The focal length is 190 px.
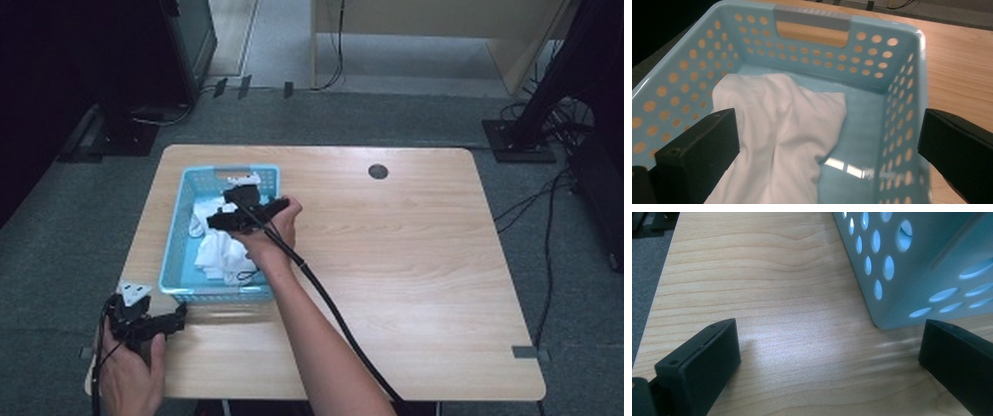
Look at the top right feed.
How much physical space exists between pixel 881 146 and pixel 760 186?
120 millimetres

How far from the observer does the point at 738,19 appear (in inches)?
8.00

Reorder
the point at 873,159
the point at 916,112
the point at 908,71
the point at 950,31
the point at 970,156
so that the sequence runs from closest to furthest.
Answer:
1. the point at 970,156
2. the point at 916,112
3. the point at 908,71
4. the point at 873,159
5. the point at 950,31

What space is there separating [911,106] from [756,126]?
13.1cm

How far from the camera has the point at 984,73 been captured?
0.24m

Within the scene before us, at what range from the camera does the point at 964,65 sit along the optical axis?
24.4 centimetres

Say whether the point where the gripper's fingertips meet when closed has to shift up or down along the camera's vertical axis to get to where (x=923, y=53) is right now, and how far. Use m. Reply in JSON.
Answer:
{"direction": "up", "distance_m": 0.045}

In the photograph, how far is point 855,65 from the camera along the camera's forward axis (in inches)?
8.23

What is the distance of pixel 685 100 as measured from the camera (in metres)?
0.18

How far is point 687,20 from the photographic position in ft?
3.64

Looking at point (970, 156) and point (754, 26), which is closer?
point (970, 156)

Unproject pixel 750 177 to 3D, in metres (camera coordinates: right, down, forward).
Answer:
(-0.053, 0.065, 0.158)

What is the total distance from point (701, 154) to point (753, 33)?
0.18 metres

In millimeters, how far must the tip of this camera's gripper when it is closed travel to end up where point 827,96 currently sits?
96

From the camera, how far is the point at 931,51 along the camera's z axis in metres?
0.26

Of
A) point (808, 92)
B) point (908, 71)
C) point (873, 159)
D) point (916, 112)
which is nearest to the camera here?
point (916, 112)

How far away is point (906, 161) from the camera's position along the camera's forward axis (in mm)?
125

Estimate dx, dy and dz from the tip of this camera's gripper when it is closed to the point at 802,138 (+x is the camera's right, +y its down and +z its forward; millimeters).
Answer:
(-19, 28, 63)

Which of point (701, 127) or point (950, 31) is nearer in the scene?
point (701, 127)

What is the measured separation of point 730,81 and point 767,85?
0.129 feet

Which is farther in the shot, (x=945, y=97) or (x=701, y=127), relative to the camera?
(x=945, y=97)

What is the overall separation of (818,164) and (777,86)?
0.301ft

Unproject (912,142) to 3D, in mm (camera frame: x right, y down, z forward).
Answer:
(61, 25, 112)

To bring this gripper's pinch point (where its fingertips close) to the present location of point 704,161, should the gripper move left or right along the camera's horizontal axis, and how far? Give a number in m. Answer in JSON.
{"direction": "left", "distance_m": 0.045}

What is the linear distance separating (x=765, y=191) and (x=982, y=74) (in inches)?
11.51

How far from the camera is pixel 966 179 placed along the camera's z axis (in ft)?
0.20

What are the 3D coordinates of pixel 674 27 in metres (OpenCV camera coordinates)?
(-0.793, -0.427, 1.054)
